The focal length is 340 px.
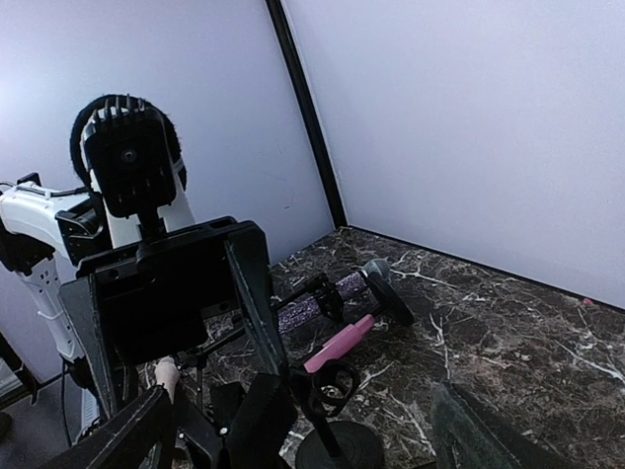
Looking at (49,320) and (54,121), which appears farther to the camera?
(54,121)

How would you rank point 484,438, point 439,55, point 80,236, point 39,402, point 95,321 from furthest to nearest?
point 39,402 > point 439,55 > point 80,236 > point 95,321 > point 484,438

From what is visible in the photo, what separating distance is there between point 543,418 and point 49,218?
0.622 meters

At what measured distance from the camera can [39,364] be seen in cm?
62.0

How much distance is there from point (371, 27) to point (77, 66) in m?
0.656

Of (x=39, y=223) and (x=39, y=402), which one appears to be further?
(x=39, y=402)

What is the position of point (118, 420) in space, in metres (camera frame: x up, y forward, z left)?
(-0.047, 0.067, 0.049)

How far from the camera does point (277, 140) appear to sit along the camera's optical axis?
89.9cm

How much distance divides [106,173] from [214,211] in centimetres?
72.2

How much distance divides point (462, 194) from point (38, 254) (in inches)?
29.97

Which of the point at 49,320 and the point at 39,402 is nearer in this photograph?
the point at 49,320

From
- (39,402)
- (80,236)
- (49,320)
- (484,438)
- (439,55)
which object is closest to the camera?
(484,438)

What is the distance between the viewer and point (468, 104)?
0.535 metres

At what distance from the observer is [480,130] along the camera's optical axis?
542mm

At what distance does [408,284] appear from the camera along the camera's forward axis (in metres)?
0.665

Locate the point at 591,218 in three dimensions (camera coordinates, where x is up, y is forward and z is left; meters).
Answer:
(0.026, 0.422, -0.457)

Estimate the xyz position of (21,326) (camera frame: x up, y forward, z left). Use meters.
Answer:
(-0.224, 0.587, 0.706)

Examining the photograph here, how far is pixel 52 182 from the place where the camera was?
593mm

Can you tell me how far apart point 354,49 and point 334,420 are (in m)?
0.729

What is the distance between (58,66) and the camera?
540mm

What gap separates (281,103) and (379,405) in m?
0.772

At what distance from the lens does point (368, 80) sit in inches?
27.65

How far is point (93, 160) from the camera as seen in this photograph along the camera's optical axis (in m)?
0.124
